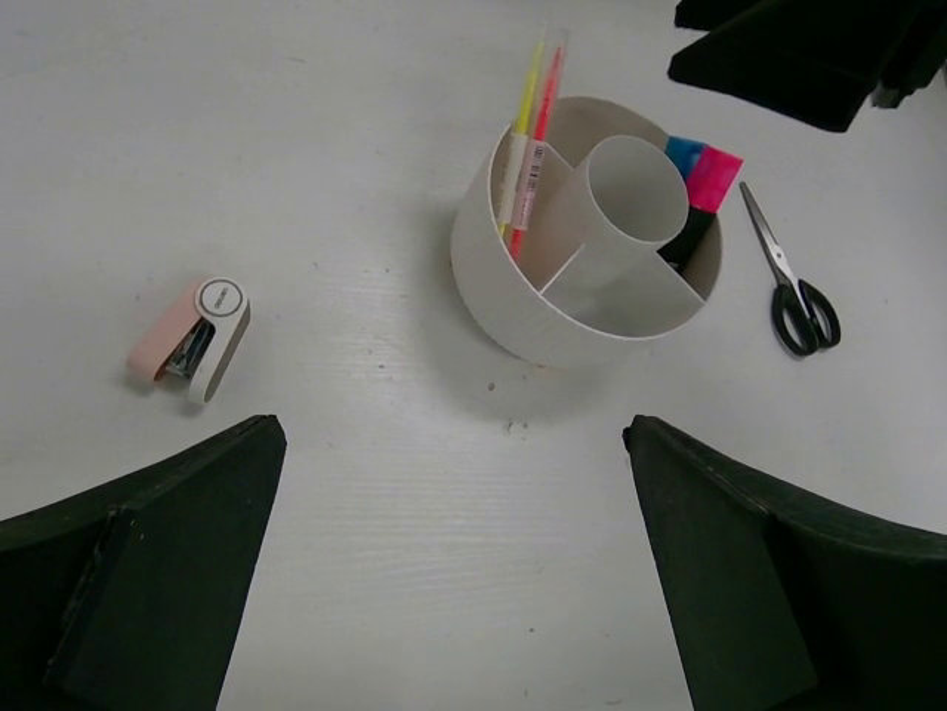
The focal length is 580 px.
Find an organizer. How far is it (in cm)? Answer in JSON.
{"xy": [586, 295], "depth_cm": 36.4}
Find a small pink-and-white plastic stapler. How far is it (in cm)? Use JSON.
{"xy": [193, 344], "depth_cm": 29.8}
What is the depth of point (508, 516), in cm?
35.0
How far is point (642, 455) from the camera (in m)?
0.14
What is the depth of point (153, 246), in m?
0.32
